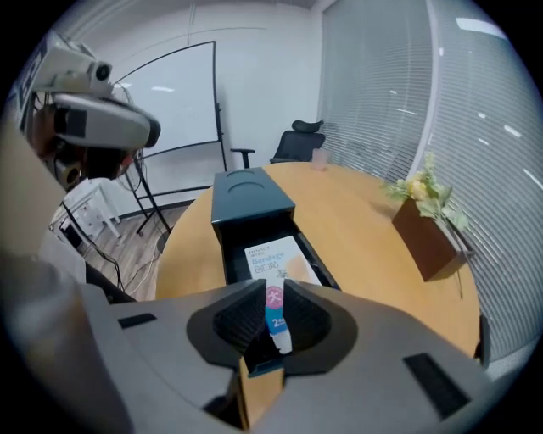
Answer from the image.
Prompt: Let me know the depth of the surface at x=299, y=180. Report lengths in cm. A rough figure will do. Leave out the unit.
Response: 49

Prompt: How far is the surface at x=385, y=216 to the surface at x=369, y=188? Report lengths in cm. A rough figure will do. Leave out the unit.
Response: 20

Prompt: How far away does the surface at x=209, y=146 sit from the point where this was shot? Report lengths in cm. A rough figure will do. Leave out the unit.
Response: 128

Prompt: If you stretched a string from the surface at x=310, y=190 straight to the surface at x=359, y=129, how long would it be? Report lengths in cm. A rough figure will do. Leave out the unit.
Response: 79

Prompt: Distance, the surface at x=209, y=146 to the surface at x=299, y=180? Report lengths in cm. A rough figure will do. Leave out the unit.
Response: 134

